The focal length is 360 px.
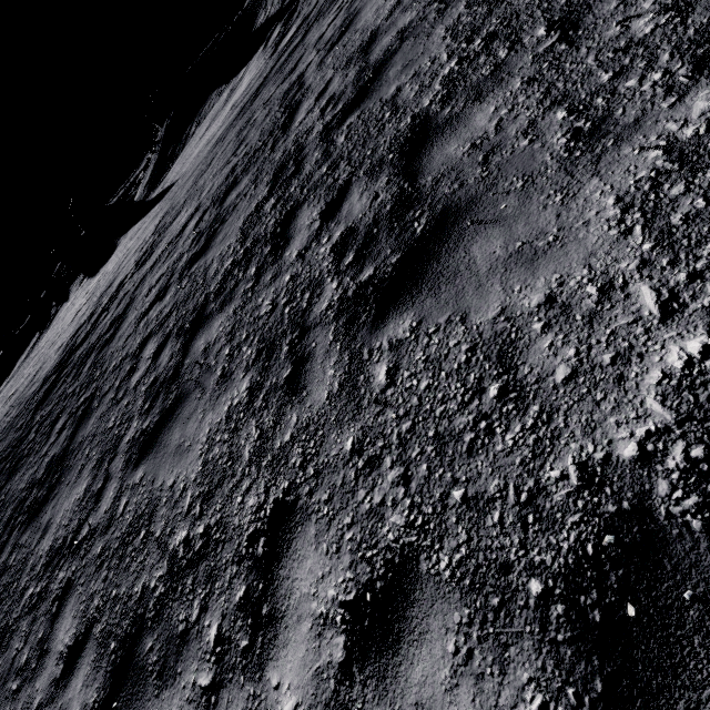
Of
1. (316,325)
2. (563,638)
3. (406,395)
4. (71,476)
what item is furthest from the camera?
(71,476)

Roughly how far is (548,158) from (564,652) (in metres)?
2.93

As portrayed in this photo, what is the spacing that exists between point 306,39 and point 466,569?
14695 mm

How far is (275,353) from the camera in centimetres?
380

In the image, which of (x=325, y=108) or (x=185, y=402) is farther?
(x=325, y=108)

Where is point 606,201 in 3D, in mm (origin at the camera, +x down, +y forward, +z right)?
(-934, 2158, 1528)

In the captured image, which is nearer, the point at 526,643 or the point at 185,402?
the point at 526,643

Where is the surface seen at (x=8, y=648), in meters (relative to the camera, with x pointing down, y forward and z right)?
(4.16, 5.04, -4.92)

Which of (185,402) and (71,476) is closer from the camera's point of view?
(185,402)

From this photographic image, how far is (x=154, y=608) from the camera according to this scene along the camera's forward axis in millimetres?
3289

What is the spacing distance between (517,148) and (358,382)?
2.26m

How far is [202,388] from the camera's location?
15.0 feet

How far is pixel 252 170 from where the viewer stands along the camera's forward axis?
25.3 feet

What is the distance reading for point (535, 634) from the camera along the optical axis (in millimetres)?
1493

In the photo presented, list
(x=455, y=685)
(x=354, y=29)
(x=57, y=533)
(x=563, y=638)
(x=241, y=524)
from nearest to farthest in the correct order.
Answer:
(x=563, y=638), (x=455, y=685), (x=241, y=524), (x=57, y=533), (x=354, y=29)

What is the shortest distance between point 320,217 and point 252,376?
219 cm

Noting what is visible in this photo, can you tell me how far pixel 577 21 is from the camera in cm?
304

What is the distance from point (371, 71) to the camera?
224 inches

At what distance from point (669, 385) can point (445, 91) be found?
12.7ft

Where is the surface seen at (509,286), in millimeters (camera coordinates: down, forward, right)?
(-447, 2326, 1014)

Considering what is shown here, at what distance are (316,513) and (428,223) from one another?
99.6 inches

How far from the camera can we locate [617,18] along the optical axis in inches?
109

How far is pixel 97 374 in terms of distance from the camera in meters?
8.34
